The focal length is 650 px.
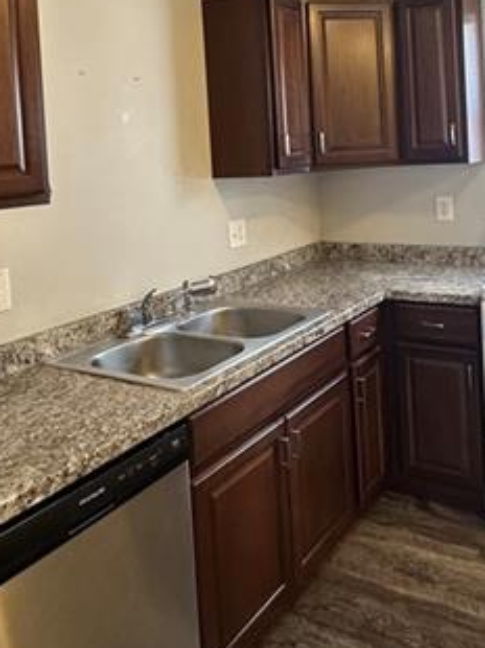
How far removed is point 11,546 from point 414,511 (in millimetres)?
1957

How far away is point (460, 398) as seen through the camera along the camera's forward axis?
271 centimetres

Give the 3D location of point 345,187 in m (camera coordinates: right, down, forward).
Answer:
(0.56, -0.76, 3.41)

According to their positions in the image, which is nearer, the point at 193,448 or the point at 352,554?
the point at 193,448

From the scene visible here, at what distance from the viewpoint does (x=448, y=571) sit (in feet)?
8.27

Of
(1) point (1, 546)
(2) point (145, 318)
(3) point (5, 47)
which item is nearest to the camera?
(1) point (1, 546)

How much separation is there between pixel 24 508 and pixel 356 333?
1486 millimetres

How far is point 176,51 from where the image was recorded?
250cm

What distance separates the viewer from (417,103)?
2.78 metres

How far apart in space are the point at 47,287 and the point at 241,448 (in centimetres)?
80

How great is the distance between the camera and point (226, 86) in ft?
8.59

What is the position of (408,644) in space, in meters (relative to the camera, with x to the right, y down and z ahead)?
(0.51, 0.92, 2.22)

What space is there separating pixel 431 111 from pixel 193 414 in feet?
5.95

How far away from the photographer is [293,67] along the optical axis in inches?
103

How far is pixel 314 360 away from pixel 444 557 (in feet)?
2.99

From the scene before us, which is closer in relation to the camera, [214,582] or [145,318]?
[214,582]

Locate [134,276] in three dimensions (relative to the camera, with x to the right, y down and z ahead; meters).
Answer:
(-0.39, -0.20, 2.46)

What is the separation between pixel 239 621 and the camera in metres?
2.09

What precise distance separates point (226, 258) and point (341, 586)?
1.31 metres

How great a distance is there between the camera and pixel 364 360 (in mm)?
2631

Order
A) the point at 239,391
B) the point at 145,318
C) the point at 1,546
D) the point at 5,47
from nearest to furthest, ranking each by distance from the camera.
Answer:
1. the point at 1,546
2. the point at 5,47
3. the point at 239,391
4. the point at 145,318

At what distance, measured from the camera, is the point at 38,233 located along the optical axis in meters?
2.11

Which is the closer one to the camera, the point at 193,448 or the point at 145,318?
the point at 193,448
